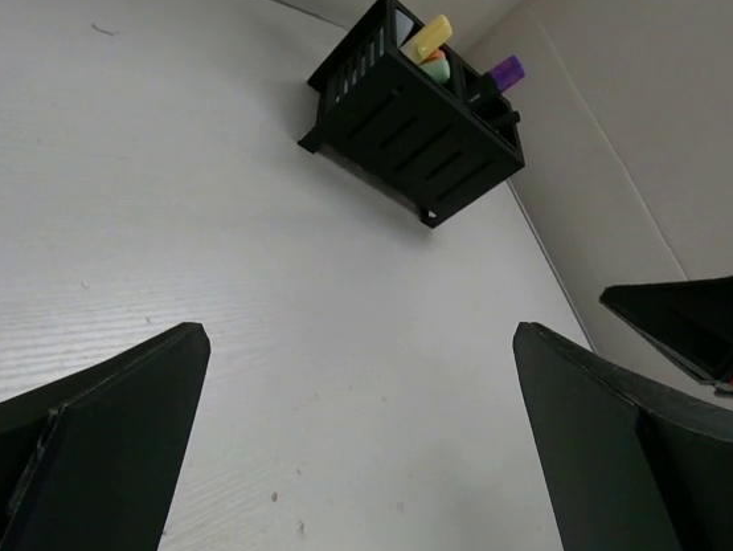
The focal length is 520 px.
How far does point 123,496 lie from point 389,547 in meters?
0.31

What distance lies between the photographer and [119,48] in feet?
1.34

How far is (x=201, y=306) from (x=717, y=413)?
0.32 m

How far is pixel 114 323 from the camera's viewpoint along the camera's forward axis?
1.012 ft

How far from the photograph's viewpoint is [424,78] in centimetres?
44.5

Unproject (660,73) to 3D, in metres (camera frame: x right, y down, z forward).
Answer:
(0.411, -0.281, 0.705)

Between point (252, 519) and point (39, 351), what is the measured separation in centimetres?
15.3

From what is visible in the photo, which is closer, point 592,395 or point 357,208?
point 592,395

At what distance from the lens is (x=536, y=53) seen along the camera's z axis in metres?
0.82

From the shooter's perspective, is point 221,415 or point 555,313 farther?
point 555,313

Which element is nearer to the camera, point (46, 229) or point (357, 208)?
point (46, 229)

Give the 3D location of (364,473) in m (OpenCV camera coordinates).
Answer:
(-0.001, 0.145, 0.378)

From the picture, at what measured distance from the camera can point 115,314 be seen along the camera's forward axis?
0.31 m

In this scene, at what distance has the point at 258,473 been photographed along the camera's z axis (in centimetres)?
32.5

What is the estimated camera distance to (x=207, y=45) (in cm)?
48.0

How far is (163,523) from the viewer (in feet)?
0.40

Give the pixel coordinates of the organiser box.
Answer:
(416, 149)

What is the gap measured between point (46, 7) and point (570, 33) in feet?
2.29
